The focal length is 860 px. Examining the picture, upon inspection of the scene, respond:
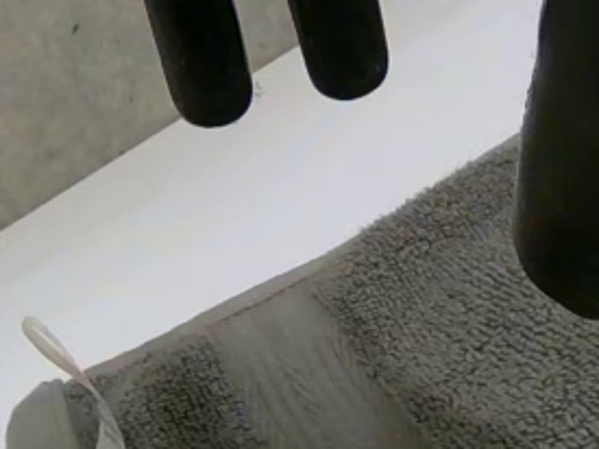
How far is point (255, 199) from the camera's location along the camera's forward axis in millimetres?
460

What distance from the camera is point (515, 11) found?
523mm

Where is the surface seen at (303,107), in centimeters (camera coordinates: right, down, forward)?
(0.3, -7.5, 55.3)

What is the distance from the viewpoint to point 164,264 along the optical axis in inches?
17.43

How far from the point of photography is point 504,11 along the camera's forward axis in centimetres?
53.3

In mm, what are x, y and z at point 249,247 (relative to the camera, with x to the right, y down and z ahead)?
(-24, 11, 412)

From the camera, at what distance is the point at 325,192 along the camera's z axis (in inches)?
16.76

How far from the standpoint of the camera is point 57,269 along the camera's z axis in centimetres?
51.2

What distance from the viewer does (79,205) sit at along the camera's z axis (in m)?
0.611

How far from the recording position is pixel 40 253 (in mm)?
553

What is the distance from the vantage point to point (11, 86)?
0.630 meters

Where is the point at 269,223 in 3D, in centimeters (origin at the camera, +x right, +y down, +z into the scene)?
(-1.5, -0.1, 42.6)
